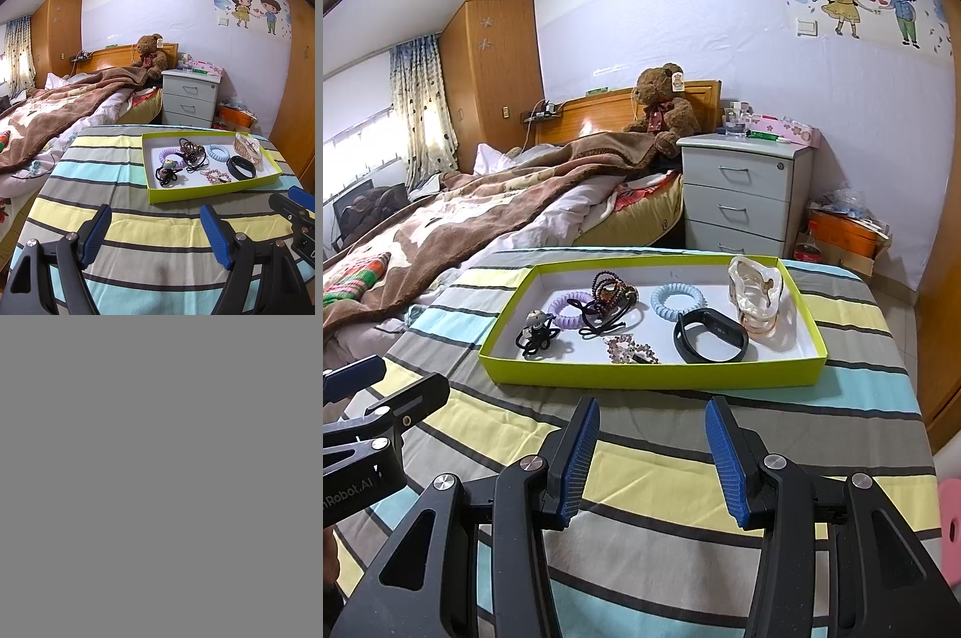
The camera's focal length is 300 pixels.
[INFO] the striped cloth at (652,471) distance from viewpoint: 17.5 cm
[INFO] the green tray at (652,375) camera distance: 21.1 cm
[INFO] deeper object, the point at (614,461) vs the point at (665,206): the point at (665,206)
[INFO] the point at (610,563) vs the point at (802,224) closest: the point at (610,563)
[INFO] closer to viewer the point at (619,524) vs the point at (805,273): the point at (619,524)
